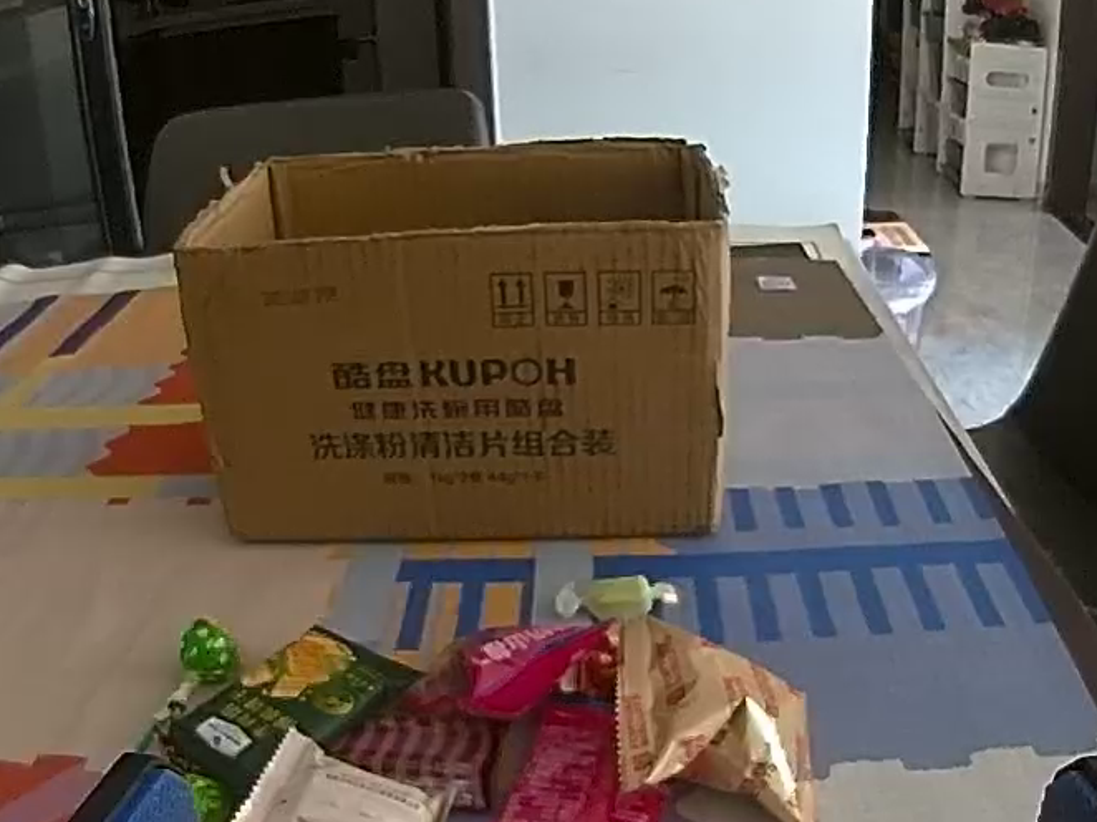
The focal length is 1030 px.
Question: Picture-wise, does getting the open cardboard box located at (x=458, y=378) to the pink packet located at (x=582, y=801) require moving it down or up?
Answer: down

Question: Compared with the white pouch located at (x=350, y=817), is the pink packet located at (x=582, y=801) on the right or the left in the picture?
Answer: right

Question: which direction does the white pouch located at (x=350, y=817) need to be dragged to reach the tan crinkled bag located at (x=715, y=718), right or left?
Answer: right

